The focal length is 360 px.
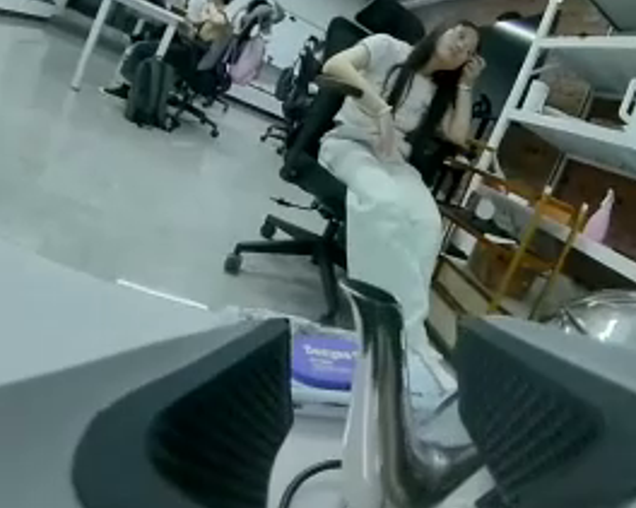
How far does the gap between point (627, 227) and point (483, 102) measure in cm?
128.0

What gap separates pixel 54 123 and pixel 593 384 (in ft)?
6.908

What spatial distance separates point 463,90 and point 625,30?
1407 millimetres

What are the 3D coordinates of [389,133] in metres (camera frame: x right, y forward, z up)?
(0.217, 1.063, 0.367)

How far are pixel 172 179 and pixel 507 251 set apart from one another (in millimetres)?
1477

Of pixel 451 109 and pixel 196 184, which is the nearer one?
pixel 451 109

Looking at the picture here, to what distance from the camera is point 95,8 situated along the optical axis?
374.4 cm

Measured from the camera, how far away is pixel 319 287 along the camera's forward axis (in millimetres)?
1415

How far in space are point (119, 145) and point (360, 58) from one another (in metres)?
1.351

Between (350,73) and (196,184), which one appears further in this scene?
(196,184)

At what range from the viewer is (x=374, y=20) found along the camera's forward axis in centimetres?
122.8

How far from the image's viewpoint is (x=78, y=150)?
4.807 ft

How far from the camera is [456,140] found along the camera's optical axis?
1.237m

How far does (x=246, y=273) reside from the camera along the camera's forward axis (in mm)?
1300

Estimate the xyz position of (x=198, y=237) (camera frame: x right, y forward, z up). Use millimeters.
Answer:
(-442, 1365, 51)

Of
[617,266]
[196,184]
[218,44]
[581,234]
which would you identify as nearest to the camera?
[617,266]

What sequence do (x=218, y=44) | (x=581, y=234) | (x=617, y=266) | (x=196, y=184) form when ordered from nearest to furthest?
(x=617, y=266), (x=581, y=234), (x=196, y=184), (x=218, y=44)

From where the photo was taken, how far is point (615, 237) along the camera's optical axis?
1499 millimetres

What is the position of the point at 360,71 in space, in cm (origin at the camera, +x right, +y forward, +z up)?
(12.8, 107.0, 59.0)

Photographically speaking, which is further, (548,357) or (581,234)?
(581,234)

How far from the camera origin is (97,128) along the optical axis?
1776 mm

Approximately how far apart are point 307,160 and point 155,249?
0.572 meters

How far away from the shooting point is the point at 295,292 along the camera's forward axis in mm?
1318
